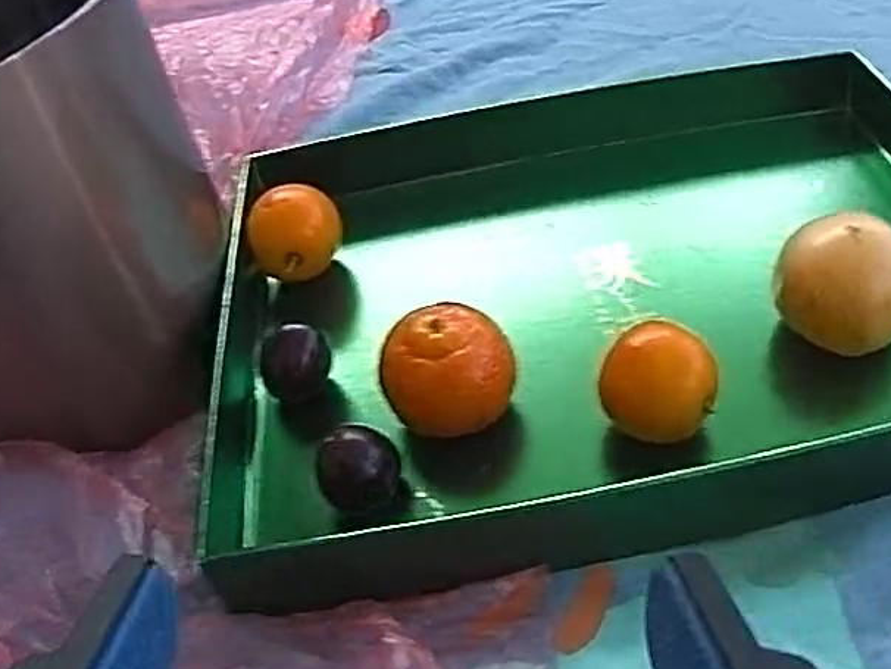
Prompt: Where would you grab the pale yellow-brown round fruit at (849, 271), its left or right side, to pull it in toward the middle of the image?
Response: Left

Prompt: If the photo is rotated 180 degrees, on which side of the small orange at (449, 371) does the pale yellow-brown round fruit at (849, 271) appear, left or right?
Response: Left

